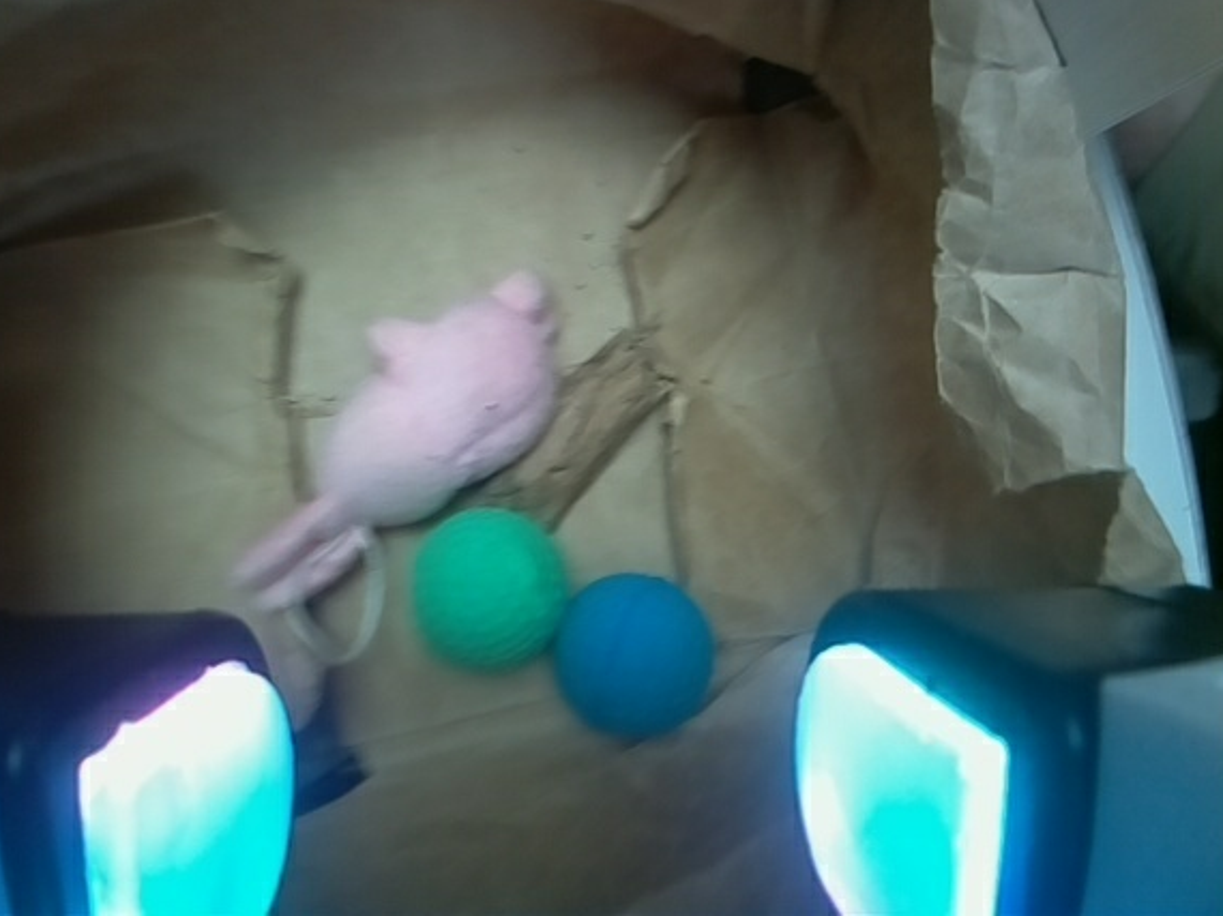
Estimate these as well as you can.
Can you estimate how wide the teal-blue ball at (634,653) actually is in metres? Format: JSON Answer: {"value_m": 0.040}
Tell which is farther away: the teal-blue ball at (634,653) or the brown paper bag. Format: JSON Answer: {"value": "teal-blue ball"}
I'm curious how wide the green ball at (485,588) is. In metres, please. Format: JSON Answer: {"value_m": 0.038}
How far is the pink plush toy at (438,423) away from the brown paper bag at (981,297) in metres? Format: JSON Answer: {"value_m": 0.109}
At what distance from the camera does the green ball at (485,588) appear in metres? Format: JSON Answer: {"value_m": 0.165}
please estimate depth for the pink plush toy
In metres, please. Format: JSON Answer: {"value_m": 0.163}
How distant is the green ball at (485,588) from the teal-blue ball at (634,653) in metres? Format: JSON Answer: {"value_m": 0.038}
